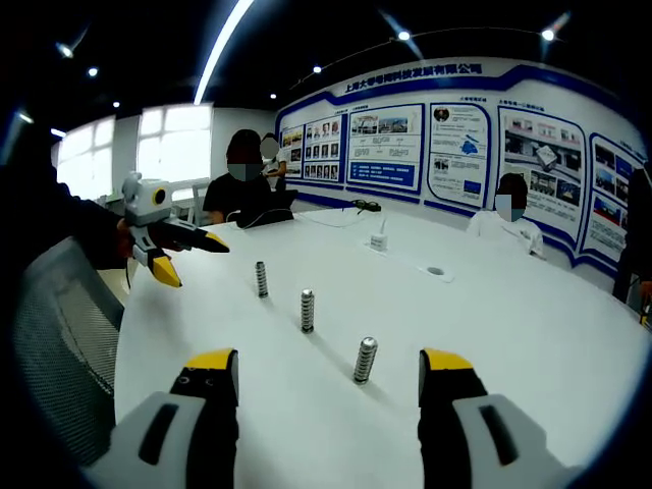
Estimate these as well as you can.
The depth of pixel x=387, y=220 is 3.0 feet.
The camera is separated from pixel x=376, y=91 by 7.2 feet.
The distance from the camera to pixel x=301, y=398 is 0.5 feet.
